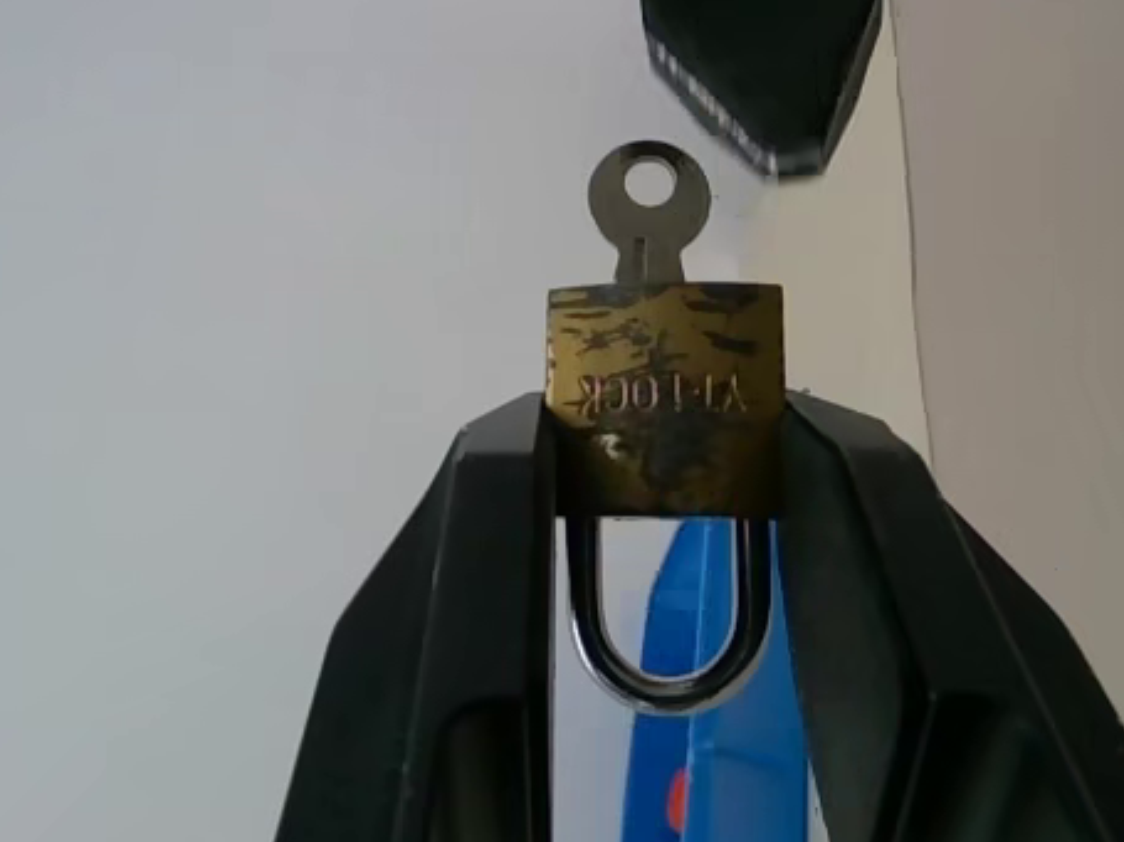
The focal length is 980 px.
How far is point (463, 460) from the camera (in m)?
0.080
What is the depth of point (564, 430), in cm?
9.5
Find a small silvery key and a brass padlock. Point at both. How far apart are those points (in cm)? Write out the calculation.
Small silvery key: pixel (645, 206), depth: about 11.2 cm
Brass padlock: pixel (663, 396), depth: about 9.4 cm
Gap across the image: about 2.1 cm
Depth gap = 11.2 - 9.4 = 1.8 cm
Total distance = sqrt(gap across the image^2 + depth gap^2) = sqrt(2.1^2 + 1.8^2) = 2.8 cm
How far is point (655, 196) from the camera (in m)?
0.125
